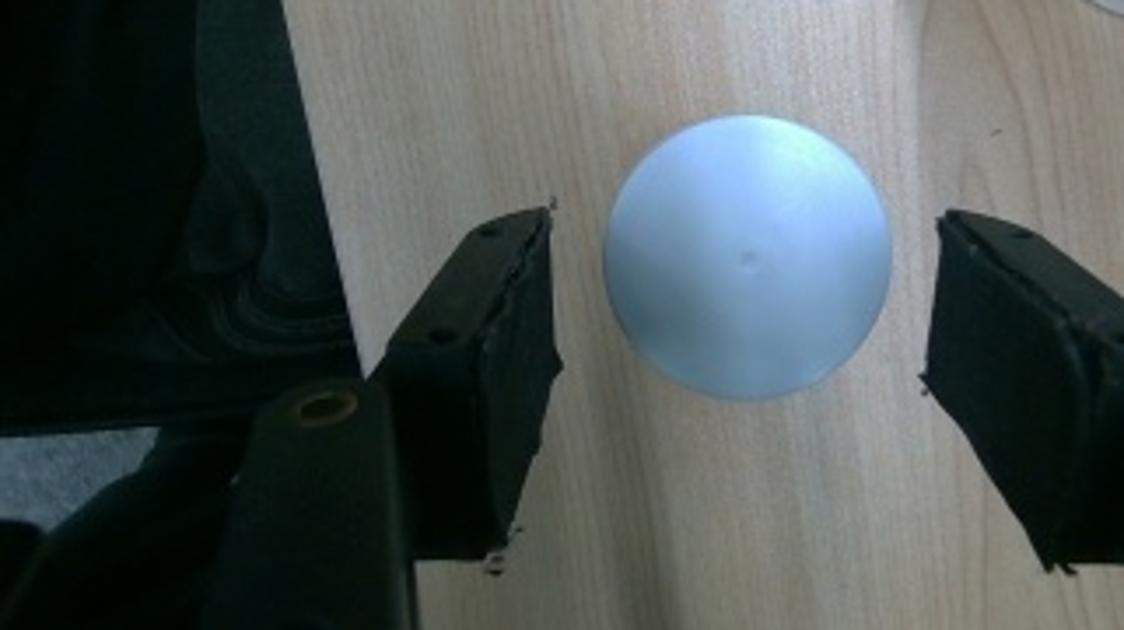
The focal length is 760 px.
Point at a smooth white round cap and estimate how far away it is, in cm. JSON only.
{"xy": [747, 229], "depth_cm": 10.6}
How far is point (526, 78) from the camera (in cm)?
15.5
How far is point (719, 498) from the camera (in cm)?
16.4
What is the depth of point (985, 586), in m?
0.167
